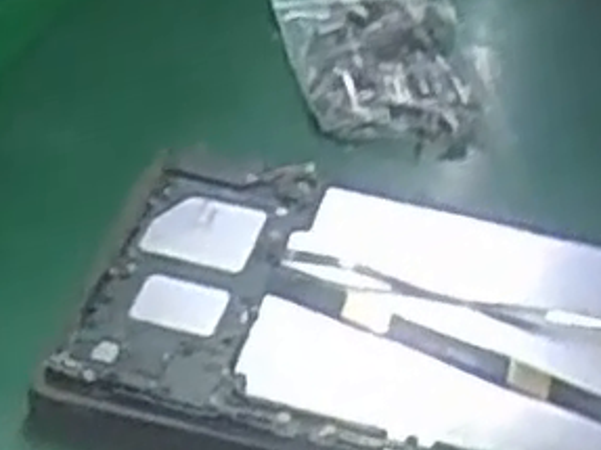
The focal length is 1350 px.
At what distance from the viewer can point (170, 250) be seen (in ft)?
1.685

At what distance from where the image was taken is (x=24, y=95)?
63.6 cm

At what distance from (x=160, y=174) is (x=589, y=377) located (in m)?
0.191

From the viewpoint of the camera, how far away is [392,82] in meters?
0.654

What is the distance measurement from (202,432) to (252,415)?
1.8cm

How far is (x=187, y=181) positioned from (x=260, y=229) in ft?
0.136

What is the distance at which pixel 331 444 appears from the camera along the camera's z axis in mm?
444

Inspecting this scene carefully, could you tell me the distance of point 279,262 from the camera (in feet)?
1.686

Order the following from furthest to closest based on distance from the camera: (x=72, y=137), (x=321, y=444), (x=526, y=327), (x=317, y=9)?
1. (x=317, y=9)
2. (x=72, y=137)
3. (x=526, y=327)
4. (x=321, y=444)

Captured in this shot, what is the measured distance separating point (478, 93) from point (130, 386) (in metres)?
0.270

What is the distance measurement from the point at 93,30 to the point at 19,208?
0.167 meters

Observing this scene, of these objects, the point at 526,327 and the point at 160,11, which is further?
the point at 160,11

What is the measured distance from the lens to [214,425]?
44.7cm

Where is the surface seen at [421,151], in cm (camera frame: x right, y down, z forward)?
(5.6, -3.4, 62.5)

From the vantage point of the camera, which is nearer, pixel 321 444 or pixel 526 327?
pixel 321 444

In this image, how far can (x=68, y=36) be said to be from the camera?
0.681 m

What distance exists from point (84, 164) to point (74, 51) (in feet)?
0.366

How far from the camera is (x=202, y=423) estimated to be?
0.448 metres

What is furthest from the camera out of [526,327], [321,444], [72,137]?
[72,137]

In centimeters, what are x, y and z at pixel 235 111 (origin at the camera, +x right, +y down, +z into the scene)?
(-3.0, -5.3, 63.0)

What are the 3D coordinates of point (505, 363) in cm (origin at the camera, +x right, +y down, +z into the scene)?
(7.3, 4.9, 47.6)

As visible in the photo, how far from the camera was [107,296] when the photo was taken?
48.9 centimetres

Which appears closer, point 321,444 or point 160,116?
point 321,444
